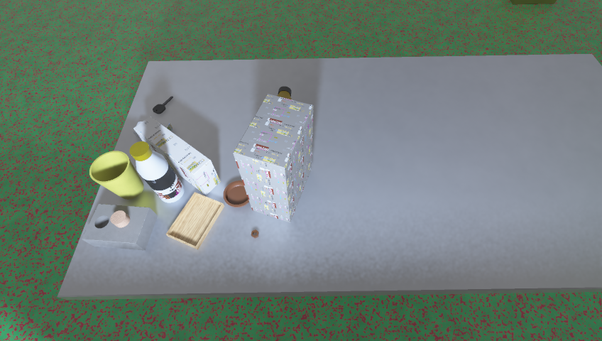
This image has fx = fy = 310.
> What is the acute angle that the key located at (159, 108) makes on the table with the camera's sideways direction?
60 deg
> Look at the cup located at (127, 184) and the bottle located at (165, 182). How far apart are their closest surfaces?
2.5 centimeters
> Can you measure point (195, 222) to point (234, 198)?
8.2 centimeters
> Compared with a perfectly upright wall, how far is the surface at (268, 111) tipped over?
90 deg
